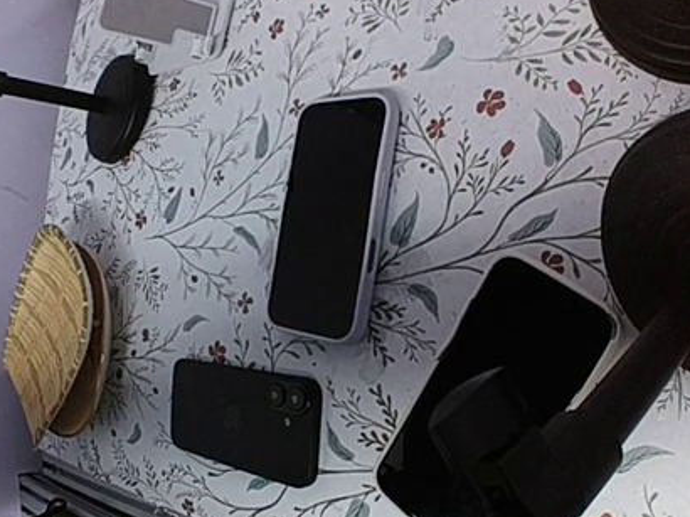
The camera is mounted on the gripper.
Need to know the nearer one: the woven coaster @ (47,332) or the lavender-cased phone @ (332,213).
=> lavender-cased phone
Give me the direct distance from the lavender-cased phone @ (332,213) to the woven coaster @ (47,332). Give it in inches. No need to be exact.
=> 15
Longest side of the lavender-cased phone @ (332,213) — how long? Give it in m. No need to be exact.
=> 0.15
